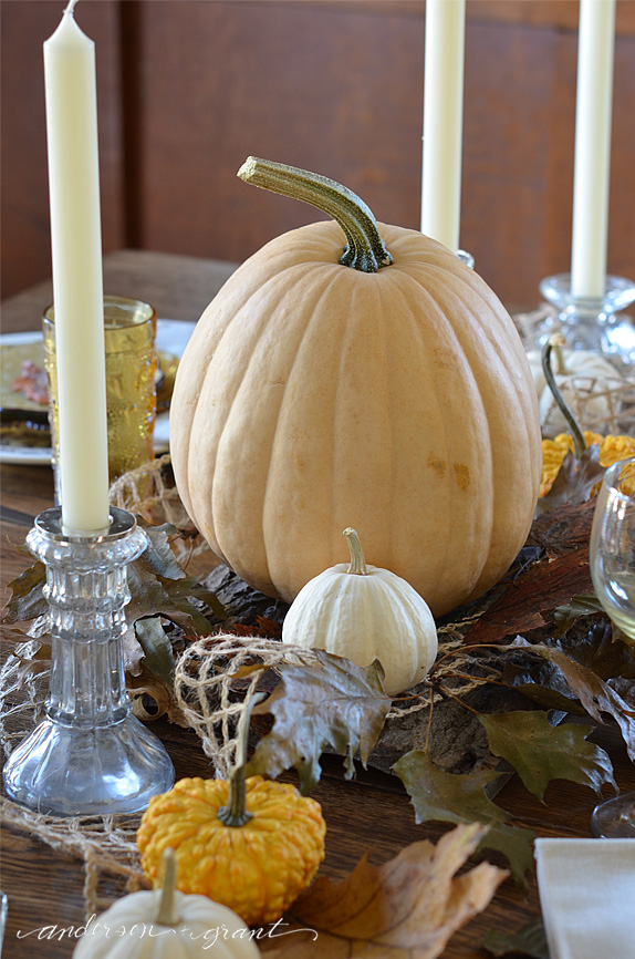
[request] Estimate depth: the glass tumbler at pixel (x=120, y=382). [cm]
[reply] 108.3 cm
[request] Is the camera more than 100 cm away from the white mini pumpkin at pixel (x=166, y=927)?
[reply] no
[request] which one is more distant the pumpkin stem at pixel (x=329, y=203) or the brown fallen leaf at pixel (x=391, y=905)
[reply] the pumpkin stem
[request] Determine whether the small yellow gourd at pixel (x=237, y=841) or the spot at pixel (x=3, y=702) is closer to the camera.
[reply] the small yellow gourd at pixel (x=237, y=841)
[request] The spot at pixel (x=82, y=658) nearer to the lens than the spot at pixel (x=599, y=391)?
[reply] yes
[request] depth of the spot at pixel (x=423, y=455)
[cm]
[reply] 86.1 cm
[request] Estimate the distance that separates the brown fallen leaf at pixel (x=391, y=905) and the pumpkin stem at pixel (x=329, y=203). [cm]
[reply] 37.2 cm
